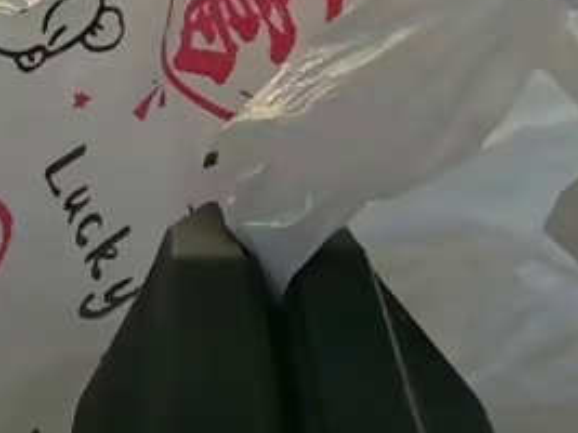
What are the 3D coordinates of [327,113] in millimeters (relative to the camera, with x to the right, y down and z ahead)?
(4, -10, 85)

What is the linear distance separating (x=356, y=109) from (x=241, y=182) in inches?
0.57

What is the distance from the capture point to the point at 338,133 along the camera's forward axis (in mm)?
84

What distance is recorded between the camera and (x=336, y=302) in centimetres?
7.2

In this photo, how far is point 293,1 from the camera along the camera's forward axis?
0.119m

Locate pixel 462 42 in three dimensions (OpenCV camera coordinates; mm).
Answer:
(18, -18, 92)

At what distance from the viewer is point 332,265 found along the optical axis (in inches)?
2.99

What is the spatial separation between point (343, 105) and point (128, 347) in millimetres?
33

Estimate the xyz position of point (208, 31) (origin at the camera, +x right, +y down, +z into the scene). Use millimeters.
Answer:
(-13, -30, 138)

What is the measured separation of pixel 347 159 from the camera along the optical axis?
0.273ft

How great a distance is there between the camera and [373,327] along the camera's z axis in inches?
2.80

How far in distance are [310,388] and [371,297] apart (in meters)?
0.011

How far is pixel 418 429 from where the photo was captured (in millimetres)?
65

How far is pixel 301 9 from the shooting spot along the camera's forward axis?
4.60 inches

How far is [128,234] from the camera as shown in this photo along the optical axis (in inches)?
4.79
